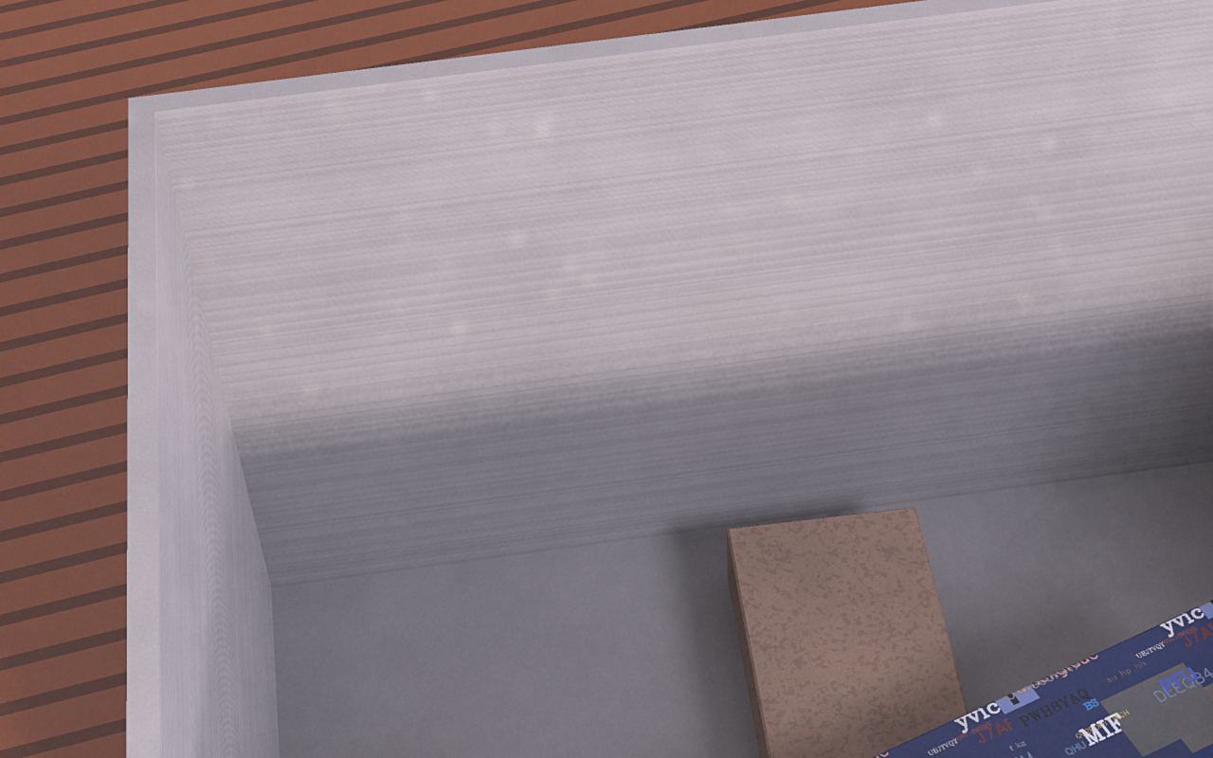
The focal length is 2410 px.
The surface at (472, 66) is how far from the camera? 67.9 cm
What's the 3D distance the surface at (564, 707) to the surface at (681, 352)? 12.4 cm
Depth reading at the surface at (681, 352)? 77.3 cm
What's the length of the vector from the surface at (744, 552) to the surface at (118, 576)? 22.1 cm
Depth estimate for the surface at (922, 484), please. 83.8 cm
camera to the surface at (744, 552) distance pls 79.7 cm
